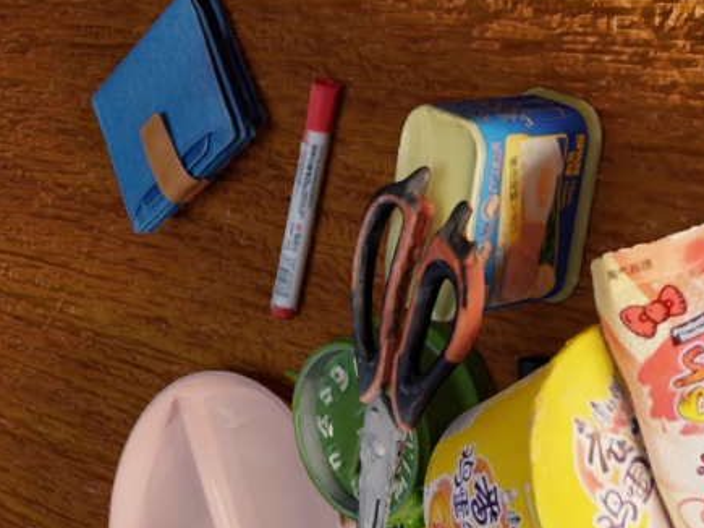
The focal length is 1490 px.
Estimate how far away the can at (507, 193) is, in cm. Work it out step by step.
Edges: (498, 97), (498, 308)
True size parallel to the image plane ≈ 10.0 cm
Size in pixels = 308 − 97 = 211 px
Distance = focal length × true size ÷ size in pixels = 1490 × 10.0 ÷ 211 = 70.6 cm
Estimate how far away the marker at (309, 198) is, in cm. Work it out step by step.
Edges: (328, 79), (282, 318)
True size parallel to the image plane ≈ 14.0 cm
Size in pixels = √((328 − 282)² + (318 − 79)²) = 243 px
Distance = focal length × true size ÷ size in pixels = 1490 × 14.0 ÷ 243 = 85.8 cm
